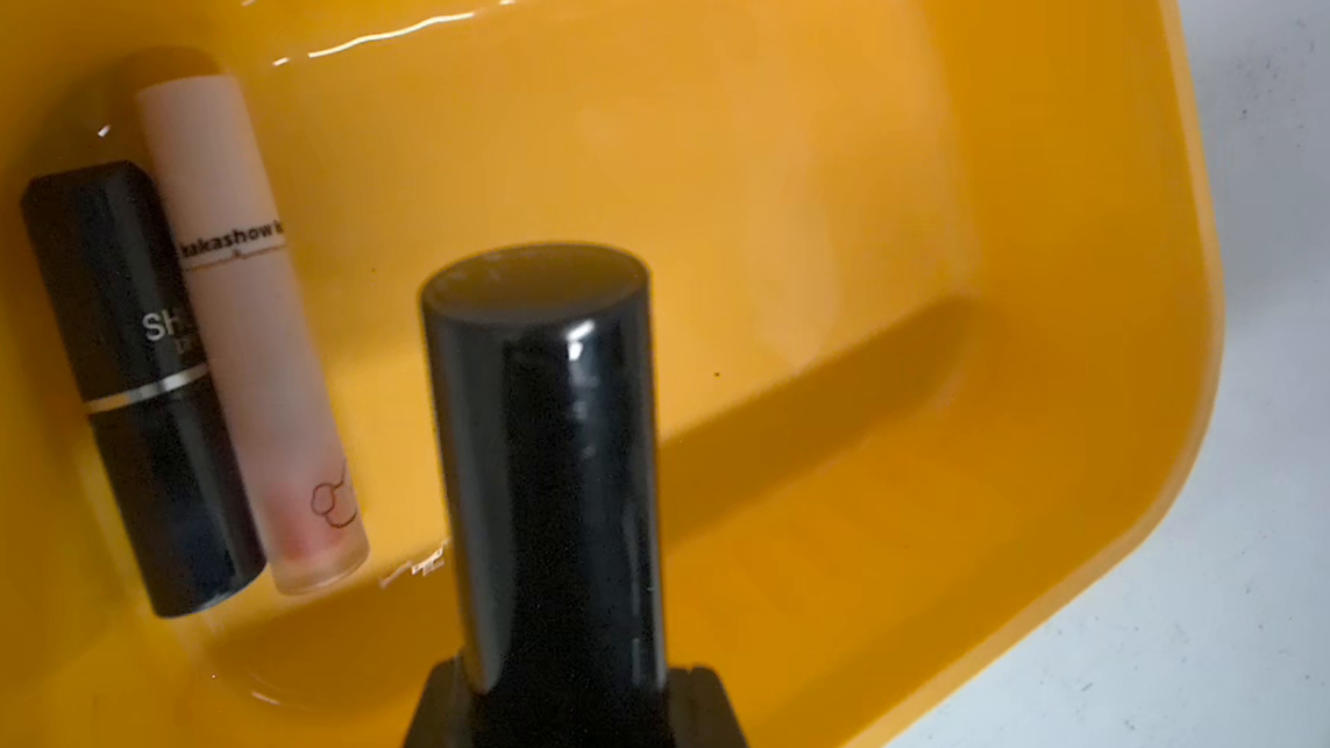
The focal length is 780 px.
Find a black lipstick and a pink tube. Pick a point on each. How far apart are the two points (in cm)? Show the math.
Black lipstick: pixel (139, 383), depth ~ 13.6 cm
Pink tube: pixel (257, 346), depth ~ 14.4 cm
Difference across the image ~ 1.8 cm
Depth difference = 14.4 - 13.6 = 0.8 cm
Total distance = sqrt(difference across the image**2 + depth difference**2) = sqrt(1.8**2 + 0.8**2) = 2.0 cm
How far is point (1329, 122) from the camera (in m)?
0.313
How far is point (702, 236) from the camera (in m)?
0.198
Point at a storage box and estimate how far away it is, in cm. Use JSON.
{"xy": [1033, 417], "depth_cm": 20.5}
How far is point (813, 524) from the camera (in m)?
0.197
